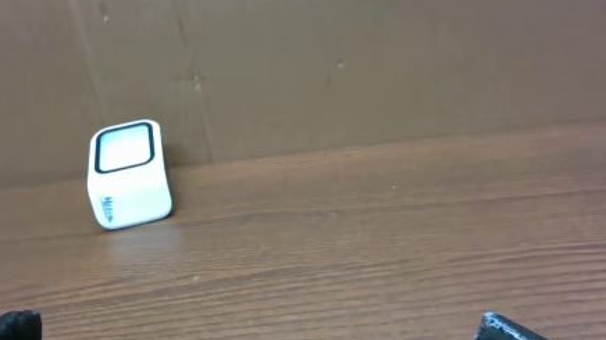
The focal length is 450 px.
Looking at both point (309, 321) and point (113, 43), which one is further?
point (113, 43)

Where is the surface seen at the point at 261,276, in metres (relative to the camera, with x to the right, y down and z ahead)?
(-0.038, 0.097, 0.405)

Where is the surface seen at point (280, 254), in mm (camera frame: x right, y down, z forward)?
(-23, 81, 433)

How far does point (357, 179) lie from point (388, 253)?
0.148m

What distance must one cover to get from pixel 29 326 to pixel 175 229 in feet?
1.373

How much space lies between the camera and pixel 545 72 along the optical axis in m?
0.600

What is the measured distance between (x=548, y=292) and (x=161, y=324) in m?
0.301

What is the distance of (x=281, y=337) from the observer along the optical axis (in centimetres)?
33.8

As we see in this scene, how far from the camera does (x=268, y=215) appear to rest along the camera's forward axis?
0.501 metres

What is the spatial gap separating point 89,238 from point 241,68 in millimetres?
291

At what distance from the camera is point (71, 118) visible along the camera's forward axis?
2.092 ft

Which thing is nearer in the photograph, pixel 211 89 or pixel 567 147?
pixel 567 147

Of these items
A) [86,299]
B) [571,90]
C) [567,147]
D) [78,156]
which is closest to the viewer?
[86,299]

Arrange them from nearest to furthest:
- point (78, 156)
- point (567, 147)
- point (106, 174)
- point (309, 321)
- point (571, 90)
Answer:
point (309, 321) → point (106, 174) → point (567, 147) → point (571, 90) → point (78, 156)

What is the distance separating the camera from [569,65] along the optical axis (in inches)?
23.42

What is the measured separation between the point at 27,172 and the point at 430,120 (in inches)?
24.29

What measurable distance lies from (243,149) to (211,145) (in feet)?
0.155

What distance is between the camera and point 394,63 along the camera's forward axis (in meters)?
0.597

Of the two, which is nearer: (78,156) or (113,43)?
(113,43)

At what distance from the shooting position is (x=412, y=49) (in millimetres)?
589

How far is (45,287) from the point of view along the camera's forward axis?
424 mm

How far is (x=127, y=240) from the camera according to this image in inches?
19.23

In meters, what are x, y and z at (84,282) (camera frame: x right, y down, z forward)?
(-0.217, 0.112, 0.424)
